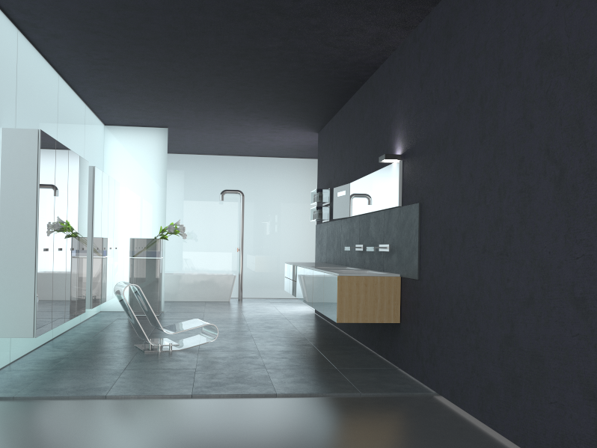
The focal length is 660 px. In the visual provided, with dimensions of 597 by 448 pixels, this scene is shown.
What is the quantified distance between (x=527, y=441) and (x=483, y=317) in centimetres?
108

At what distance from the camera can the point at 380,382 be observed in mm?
6768

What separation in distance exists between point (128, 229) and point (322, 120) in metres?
4.52

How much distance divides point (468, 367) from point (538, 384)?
120cm

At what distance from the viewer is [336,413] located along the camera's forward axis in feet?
18.2

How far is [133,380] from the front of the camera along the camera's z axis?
21.8 ft

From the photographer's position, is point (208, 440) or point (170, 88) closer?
point (208, 440)

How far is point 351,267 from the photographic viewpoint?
10.0 metres

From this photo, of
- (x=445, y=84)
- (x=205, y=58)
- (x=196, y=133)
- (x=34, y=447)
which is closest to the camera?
(x=34, y=447)

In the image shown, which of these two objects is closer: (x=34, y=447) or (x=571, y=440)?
(x=571, y=440)

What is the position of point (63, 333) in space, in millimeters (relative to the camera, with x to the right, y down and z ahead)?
(-3536, 1659, 9973)

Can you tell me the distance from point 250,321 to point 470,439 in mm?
7635

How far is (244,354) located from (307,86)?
13.5ft

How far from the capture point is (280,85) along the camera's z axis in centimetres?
998

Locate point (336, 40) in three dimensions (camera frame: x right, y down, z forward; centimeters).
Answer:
(44, -213, 775)

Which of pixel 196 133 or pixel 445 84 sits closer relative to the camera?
pixel 445 84

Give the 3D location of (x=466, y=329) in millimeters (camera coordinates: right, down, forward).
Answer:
(1423, 894, 5593)

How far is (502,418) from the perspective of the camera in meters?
4.85

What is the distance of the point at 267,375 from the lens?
700cm

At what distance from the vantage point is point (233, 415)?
540 centimetres

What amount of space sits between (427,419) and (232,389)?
1.93m

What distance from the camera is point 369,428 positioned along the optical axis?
509 centimetres

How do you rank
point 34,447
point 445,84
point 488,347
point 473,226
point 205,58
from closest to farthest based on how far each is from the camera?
1. point 34,447
2. point 488,347
3. point 473,226
4. point 445,84
5. point 205,58
